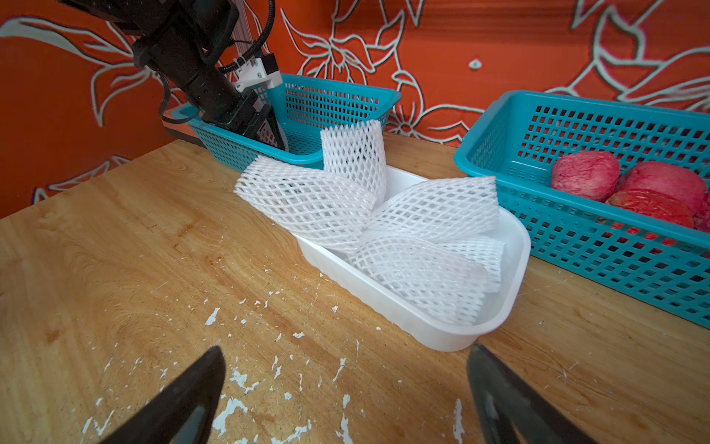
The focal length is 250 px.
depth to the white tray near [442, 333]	19.3 cm
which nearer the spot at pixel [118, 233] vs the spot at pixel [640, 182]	the spot at pixel [640, 182]
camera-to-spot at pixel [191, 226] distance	38.9 cm
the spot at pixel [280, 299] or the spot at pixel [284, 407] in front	the spot at pixel [284, 407]
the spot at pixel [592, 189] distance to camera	31.5 cm
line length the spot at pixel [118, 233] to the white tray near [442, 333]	47.9 cm
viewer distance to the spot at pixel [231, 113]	39.1 cm
